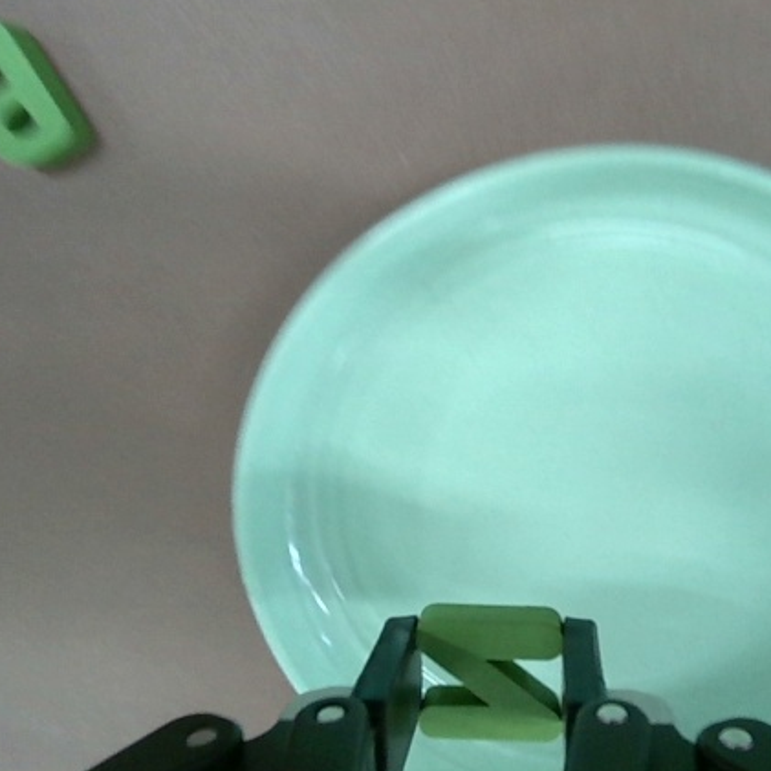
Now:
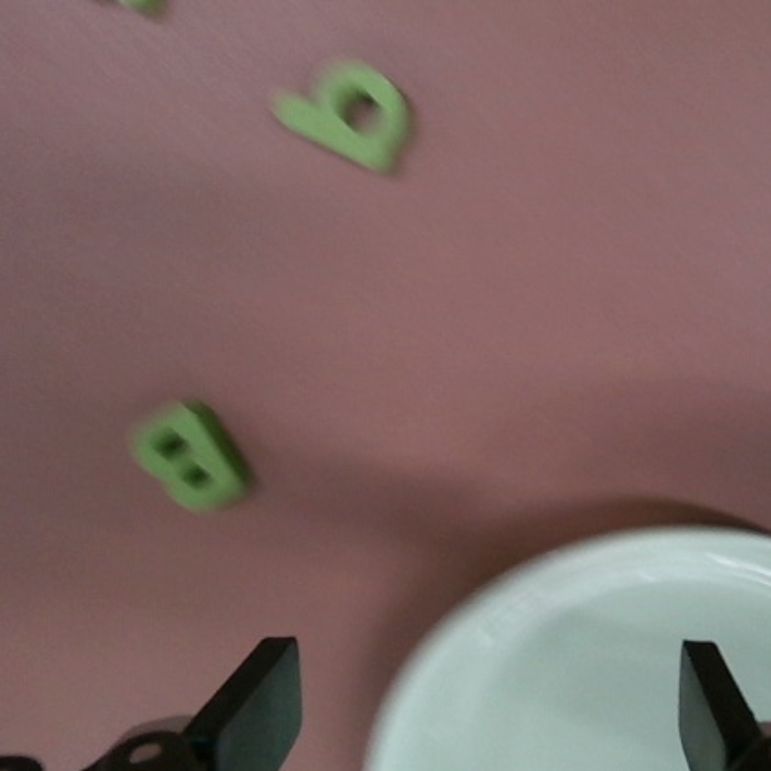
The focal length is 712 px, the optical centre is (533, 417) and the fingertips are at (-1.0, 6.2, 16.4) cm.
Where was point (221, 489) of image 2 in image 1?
[52, 140]
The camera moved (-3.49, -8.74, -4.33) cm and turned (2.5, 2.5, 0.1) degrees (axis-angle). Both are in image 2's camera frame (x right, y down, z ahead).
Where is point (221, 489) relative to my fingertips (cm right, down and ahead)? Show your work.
Same point in image 1: (52, 140)
Lens distortion: small
Without the rotation = (52, 140) rotated by (-2.5, -2.5, -0.1) degrees = (13, 168)
Parallax in y = 168 − 489 = -321 px
Pixels from centre = 168 − 417 = -249 px
Depth = (focal length × move down − pixels from centre × move ahead) ÷ parallax = (712 × (-8.74) − (-249) × (-4.33)) ÷ (-321) = (-6222.88 − 1078.17) ÷ (-321) = -7301.05 ÷ (-321) = 22.7 cm
Right of the camera = (x − centre x) × depth ÷ focal length = (221 − 533) × 22.7 ÷ 712 = -9.9 cm
Down from the camera = (y − centre y) × depth ÷ focal length = (489 − 417) × 22.7 ÷ 712 = 2.3 cm
Offset = (right, down, depth) − fingertips = (-9.9, 2.3, 22.7) − (-1.0, 6.2, 16.4) = (-8.9, -3.9, 6.3) cm
Between the fingers? no
